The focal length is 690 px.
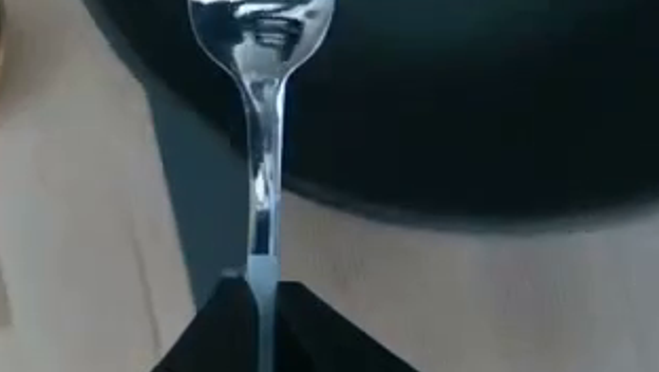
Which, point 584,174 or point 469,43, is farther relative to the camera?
point 469,43

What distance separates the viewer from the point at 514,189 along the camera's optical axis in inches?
4.56

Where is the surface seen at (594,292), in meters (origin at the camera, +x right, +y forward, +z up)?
(0.063, 0.182, -0.026)

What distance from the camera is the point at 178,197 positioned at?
0.185 m

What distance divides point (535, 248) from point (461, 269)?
0.018 metres

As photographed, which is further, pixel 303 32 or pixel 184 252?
pixel 184 252

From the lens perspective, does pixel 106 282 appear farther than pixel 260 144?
Yes

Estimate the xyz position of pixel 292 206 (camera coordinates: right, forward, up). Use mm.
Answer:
(-11, 184, -5)

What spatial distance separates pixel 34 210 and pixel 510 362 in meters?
0.134

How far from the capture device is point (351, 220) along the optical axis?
184mm

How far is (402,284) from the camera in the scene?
0.601ft

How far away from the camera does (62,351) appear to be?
186 mm

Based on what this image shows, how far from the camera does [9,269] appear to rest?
0.612ft

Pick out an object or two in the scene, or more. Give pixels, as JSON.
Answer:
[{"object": "silver stem", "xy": [258, 239]}]

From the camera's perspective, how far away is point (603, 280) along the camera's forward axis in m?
0.182

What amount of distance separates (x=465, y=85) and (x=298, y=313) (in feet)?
0.291

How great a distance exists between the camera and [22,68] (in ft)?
0.608

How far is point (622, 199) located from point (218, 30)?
0.214 ft
